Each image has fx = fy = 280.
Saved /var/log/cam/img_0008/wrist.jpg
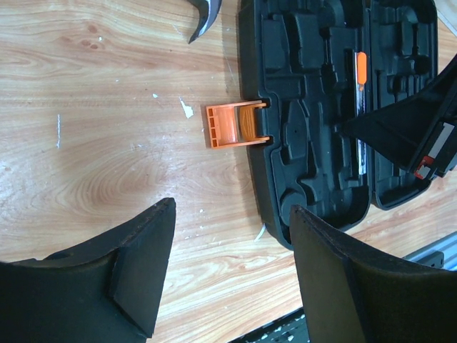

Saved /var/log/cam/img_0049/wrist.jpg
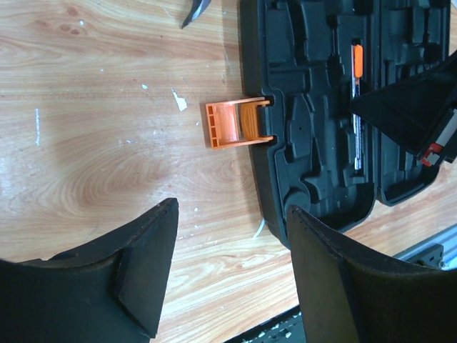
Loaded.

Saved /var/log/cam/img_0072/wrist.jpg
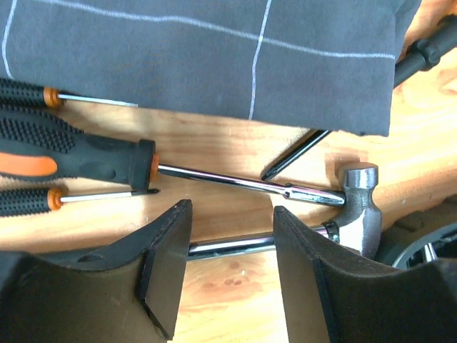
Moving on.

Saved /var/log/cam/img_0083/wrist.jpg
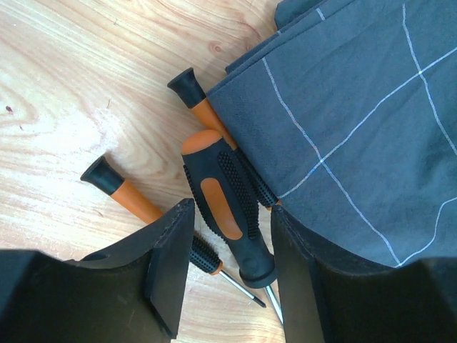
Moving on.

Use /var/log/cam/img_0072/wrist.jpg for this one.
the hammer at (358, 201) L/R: right
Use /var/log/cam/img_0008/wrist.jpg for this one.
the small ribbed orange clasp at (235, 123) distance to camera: 242 millimetres
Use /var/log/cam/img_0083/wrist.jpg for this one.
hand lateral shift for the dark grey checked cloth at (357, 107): right by 72 millimetres
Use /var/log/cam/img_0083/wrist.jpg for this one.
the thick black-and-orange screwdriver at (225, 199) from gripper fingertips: 12 millimetres
